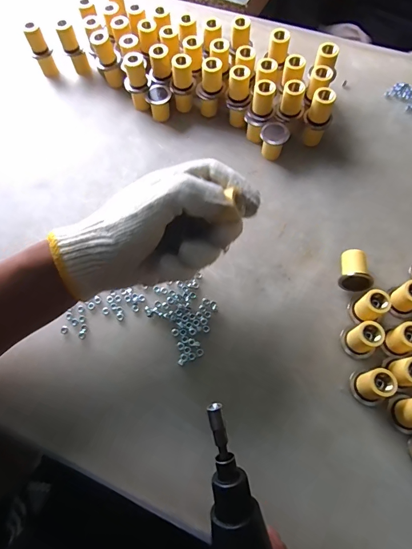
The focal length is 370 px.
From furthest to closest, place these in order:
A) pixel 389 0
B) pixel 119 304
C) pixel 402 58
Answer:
pixel 389 0 > pixel 402 58 > pixel 119 304

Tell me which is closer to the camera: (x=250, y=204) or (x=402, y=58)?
(x=250, y=204)

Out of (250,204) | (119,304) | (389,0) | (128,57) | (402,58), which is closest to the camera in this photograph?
(250,204)

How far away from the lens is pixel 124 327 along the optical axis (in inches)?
13.49

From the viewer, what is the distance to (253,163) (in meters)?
0.42

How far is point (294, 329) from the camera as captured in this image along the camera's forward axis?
346mm

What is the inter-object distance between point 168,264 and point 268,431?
0.552 feet

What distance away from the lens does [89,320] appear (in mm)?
344

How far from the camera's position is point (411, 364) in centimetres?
30.5

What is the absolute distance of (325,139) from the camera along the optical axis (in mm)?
430

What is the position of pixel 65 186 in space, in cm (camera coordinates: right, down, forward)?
(-16.3, -10.2, 41.9)

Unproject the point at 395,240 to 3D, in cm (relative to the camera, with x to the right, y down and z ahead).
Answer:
(19.2, -3.4, 37.7)

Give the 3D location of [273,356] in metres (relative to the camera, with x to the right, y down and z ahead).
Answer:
(0.061, 0.075, 0.336)

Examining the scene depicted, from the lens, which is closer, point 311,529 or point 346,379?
point 311,529

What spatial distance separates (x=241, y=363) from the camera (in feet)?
1.09

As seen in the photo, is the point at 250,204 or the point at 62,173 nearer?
the point at 250,204

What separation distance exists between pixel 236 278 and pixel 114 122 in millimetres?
261

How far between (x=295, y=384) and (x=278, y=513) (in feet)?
0.33

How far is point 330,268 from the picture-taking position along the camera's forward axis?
369 millimetres

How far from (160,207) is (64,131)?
0.924 ft

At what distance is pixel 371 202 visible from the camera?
397mm

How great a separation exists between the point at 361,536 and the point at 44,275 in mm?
313

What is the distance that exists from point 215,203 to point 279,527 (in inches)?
10.03
